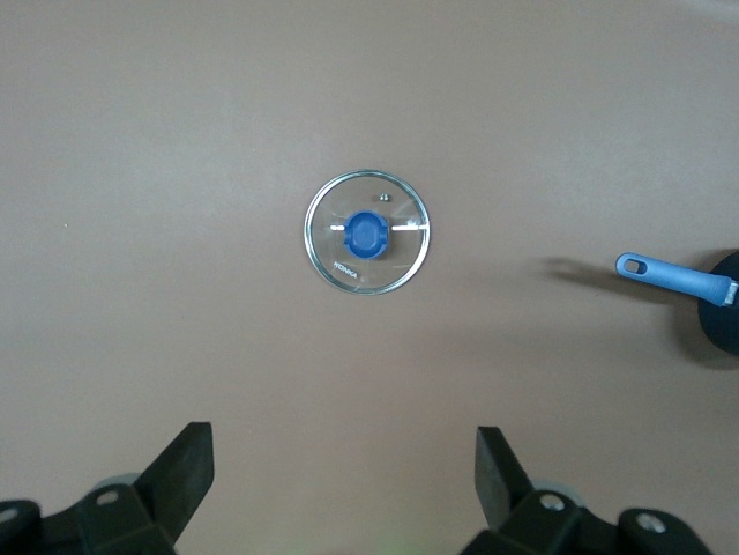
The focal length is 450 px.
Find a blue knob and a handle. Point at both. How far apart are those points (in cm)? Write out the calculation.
Blue knob: pixel (365, 228), depth ≈ 56.8 cm
Handle: pixel (711, 288), depth ≈ 54.4 cm
Offset across the image ≈ 43.2 cm
Depth offset = 56.8 - 54.4 = 2.4 cm
Total distance = √(offset across the image² + depth offset²) = √(43.2² + 2.4²) = 43.3 cm
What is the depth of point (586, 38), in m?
0.59
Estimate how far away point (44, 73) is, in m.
0.60
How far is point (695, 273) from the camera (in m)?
0.55
